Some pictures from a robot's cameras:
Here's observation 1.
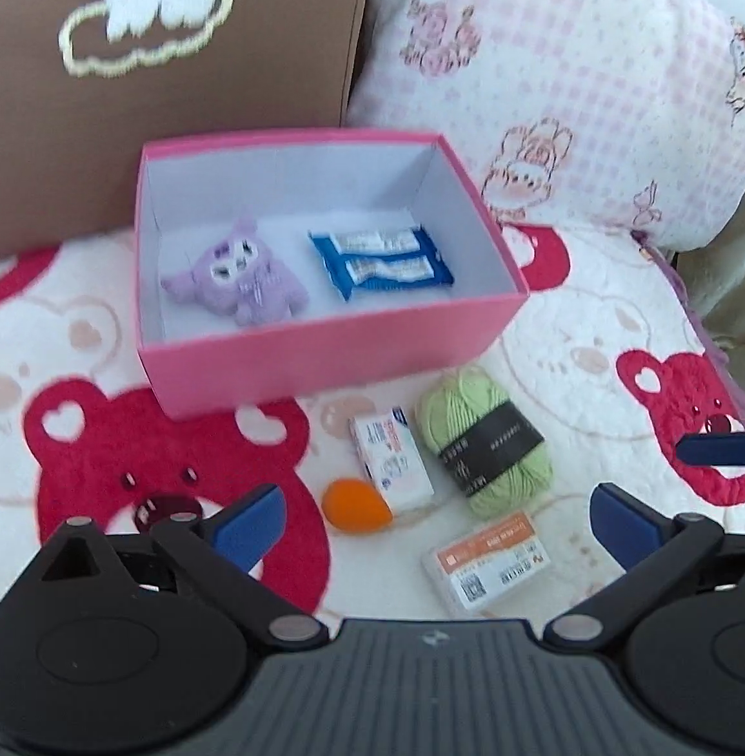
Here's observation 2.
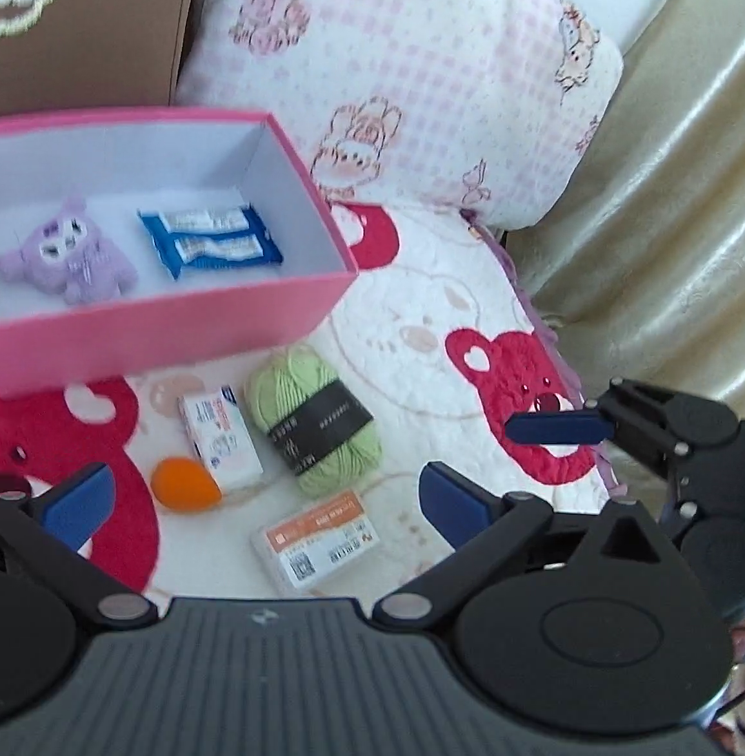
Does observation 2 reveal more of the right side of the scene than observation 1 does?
Yes

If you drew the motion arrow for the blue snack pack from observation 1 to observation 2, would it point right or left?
Left

